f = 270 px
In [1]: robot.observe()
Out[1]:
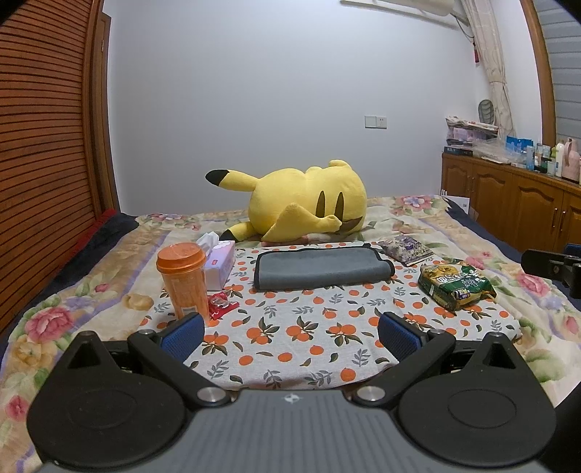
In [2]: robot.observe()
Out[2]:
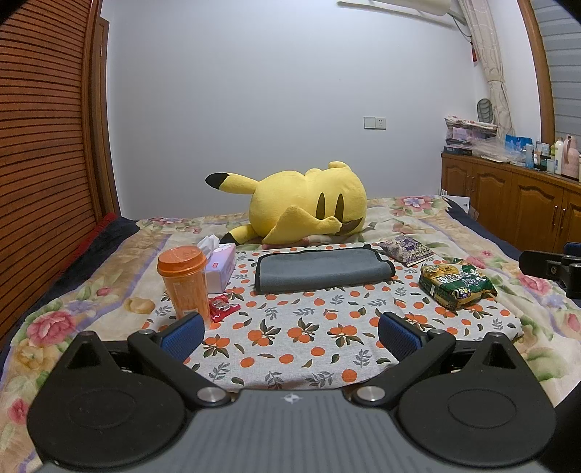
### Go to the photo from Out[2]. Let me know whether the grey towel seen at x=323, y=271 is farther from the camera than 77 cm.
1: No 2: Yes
1

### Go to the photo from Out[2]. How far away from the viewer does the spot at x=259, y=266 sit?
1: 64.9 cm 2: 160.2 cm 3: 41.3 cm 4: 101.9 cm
1

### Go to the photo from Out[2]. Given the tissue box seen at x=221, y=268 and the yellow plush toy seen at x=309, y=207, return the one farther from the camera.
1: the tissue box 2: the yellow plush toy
2

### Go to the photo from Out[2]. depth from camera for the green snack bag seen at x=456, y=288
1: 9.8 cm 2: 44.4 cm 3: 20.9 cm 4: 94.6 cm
2

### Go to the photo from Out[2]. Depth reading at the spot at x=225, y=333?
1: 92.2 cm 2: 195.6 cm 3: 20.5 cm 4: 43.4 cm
4

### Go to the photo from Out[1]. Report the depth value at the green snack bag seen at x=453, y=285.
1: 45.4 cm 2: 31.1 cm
1

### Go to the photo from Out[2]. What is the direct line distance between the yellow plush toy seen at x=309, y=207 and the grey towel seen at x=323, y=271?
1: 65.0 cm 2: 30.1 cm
2

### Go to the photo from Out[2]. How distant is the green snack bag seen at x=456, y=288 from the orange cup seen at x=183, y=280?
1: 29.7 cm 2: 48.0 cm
2

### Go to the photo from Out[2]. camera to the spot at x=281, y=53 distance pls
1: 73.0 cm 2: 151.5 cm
2

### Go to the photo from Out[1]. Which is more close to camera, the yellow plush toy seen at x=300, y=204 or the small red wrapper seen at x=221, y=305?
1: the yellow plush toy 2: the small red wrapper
2

